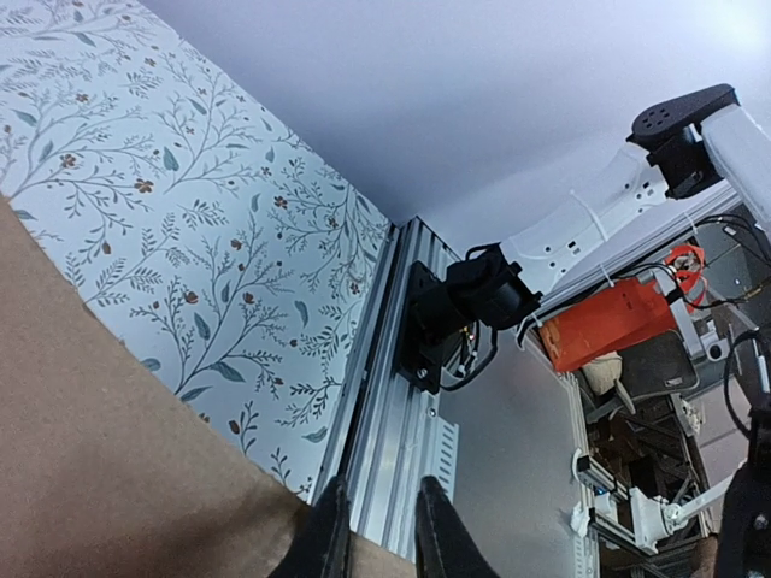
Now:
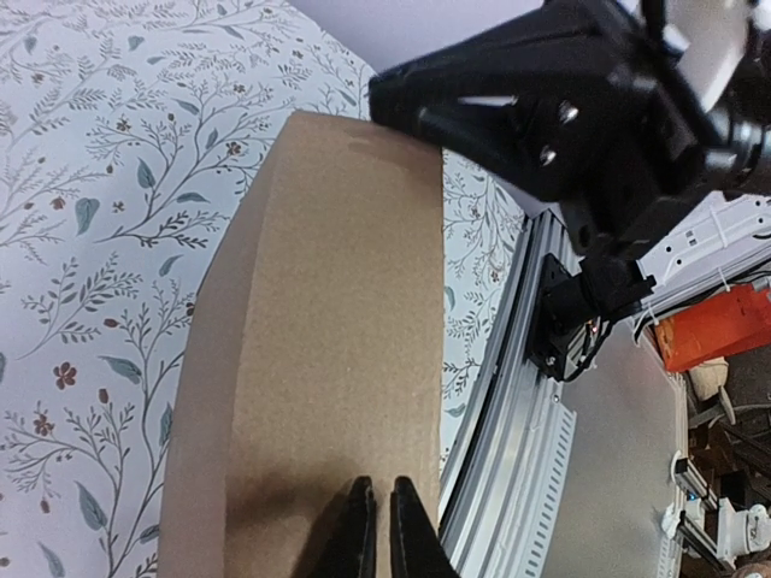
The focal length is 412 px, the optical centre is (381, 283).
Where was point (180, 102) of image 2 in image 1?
[18, 113]
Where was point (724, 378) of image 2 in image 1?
[619, 371]
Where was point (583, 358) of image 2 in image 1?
[462, 367]
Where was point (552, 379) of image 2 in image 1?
[426, 393]
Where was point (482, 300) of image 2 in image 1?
[340, 314]
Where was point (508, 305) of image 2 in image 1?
[373, 317]
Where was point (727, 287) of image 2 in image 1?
[610, 282]
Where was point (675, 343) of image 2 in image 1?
[562, 343]
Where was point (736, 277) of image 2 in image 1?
[620, 272]
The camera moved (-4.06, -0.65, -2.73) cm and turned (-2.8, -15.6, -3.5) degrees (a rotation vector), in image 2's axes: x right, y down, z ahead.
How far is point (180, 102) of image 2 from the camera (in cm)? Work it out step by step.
Same point in image 1: (18, 113)
Lens distortion: too large to triangulate
Depth ≈ 33.6 cm
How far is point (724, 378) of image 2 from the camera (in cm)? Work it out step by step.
Same point in image 1: (619, 371)
Lens distortion: too large to triangulate
Depth ≈ 158.2 cm
